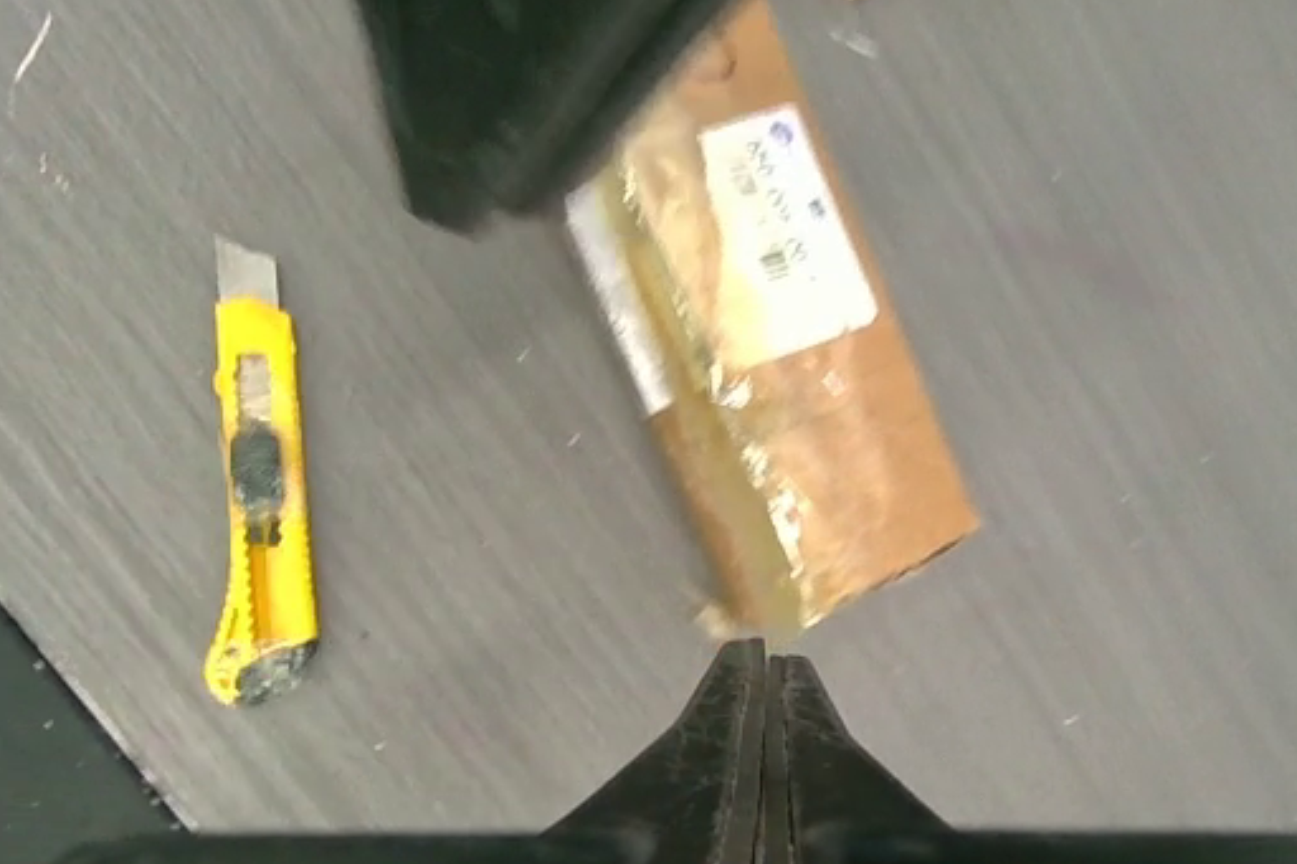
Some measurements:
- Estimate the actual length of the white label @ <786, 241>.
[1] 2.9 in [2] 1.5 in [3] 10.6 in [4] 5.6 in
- 1
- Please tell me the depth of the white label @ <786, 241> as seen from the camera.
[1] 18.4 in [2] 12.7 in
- 2
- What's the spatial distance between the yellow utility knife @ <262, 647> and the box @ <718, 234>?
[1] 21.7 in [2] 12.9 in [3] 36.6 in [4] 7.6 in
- 4
